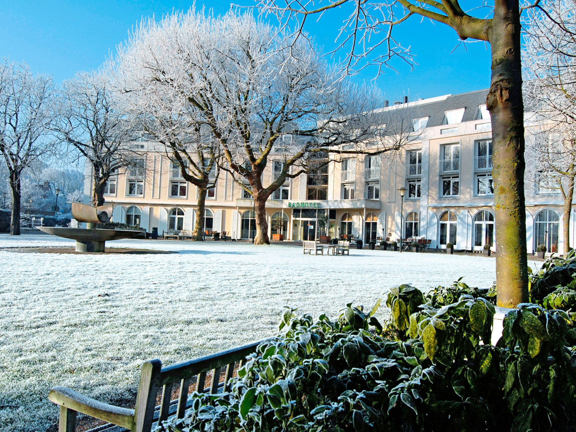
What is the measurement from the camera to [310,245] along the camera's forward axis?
65.4 ft

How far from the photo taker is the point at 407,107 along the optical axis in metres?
36.2

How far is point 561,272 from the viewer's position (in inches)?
140

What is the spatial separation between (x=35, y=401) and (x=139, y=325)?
1.99 meters

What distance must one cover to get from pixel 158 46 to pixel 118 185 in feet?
85.8

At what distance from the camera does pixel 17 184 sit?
84.6 feet

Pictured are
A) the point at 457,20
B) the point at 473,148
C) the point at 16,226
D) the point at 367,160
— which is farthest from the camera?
the point at 367,160

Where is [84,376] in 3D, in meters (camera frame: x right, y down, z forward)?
(-1.58, 1.24, 3.23)

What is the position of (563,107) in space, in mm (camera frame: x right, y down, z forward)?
(7954, -3143, 12023)

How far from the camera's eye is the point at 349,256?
18875 mm

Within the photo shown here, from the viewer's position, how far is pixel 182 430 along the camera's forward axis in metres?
1.41

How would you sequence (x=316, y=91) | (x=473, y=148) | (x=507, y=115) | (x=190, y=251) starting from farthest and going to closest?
(x=473, y=148)
(x=316, y=91)
(x=190, y=251)
(x=507, y=115)

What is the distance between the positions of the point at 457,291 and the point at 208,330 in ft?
9.12

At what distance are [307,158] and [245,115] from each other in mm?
5266

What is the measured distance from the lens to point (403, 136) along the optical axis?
27.2m

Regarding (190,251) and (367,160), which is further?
(367,160)

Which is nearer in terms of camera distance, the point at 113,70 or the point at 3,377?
the point at 3,377

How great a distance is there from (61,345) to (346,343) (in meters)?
3.42

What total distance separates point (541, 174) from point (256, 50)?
16.7m

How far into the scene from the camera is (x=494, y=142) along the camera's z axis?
293 centimetres

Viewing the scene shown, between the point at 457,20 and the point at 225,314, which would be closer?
the point at 457,20

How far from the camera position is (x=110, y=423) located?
2188 mm

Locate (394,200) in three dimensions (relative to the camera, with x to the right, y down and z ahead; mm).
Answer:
(9536, -1404, 37344)
